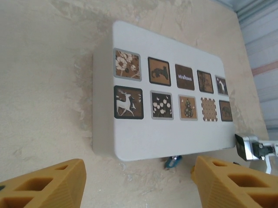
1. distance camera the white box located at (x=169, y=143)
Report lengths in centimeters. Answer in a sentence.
The distance between the lens and the white box located at (x=169, y=143) is 22.2 cm.
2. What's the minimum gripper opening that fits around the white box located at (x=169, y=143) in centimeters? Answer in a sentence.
Width-wise, the white box located at (x=169, y=143) comes in at 17.6 cm.
